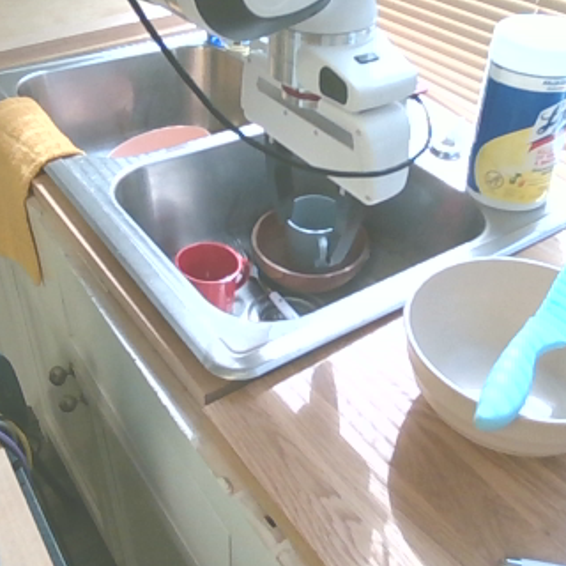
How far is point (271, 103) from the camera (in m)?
0.632
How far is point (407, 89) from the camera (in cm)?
52.4
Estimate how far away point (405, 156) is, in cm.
54.4
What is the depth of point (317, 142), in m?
0.590
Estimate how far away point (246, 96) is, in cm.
66.6
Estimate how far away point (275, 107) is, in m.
0.629
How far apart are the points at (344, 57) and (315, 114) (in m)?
0.069
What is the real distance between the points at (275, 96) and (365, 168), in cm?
13.0
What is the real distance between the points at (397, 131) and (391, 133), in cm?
0.5
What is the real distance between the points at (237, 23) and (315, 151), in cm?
16.7
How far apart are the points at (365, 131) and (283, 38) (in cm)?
9.8
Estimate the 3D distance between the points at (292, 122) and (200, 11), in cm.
17.9
